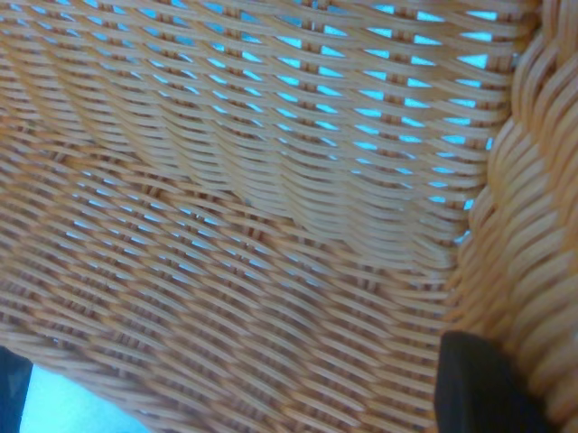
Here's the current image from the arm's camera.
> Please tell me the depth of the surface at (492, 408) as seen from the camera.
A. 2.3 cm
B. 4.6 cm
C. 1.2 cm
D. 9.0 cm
D
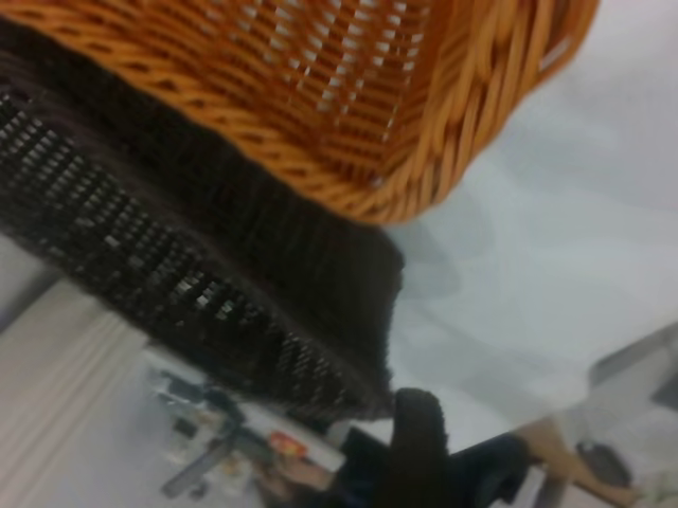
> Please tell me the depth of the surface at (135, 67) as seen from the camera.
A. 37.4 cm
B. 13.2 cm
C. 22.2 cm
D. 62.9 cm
C
